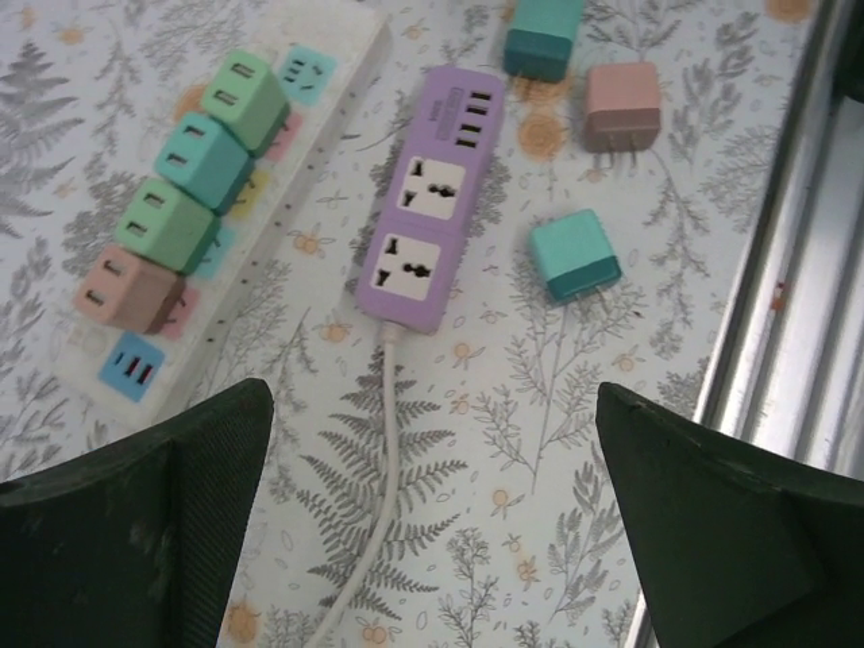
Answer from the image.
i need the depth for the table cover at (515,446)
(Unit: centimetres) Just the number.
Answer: 31.1
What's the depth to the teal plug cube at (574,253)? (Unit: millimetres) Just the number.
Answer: 297
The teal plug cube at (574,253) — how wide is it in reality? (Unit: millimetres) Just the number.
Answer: 42
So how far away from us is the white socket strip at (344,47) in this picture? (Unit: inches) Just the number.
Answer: 13.1
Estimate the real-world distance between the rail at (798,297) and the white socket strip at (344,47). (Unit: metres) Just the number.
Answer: 0.312
